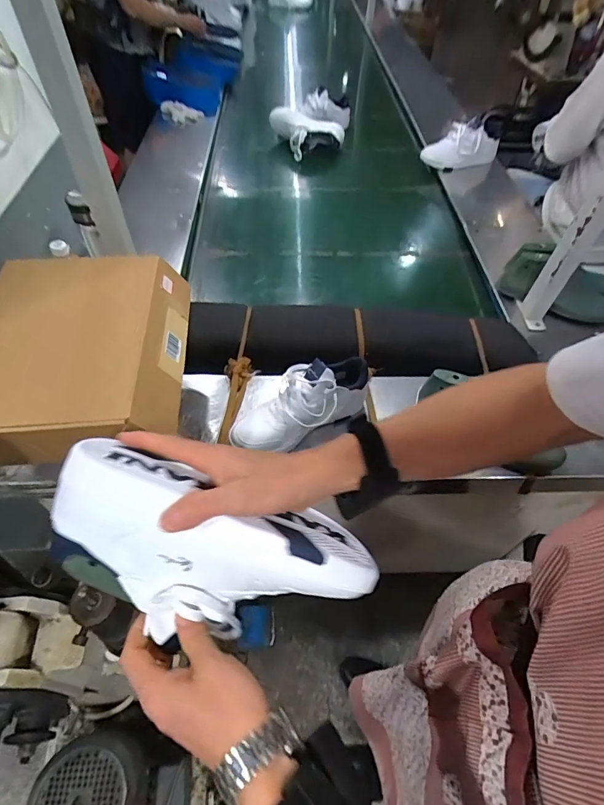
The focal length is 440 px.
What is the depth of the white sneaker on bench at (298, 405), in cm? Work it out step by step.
Edge pixels: (231, 427), (367, 385)
Actual span across the line of sight ~ 24.2 cm
Span in pixels = sqrt((367 - 231)**2 + (427 - 385)**2) = 142 px
Depth = focal length * actual span / span in pixels = 440 * 24.2 / 142 = 75.0 cm
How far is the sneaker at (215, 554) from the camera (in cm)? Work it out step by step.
Edge pixels: (58, 478), (373, 590)
Actual span across the line of sight ~ 30.0 cm
Span in pixels = sqrt((373 - 58)**2 + (590 - 478)**2) = 334 px
Depth = focal length * actual span / span in pixels = 440 * 30.0 / 334 = 39.5 cm
